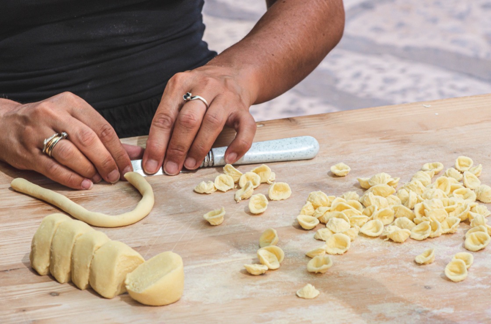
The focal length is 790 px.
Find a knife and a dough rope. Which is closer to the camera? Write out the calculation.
Knife: pixel (256, 153), depth ≈ 79.4 cm
Dough rope: pixel (87, 213), depth ≈ 70.3 cm
Depths: 70.3 < 79.4
Closer to the camera: dough rope
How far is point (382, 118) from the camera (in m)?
0.870
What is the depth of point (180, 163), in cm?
77.8
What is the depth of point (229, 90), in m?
0.805
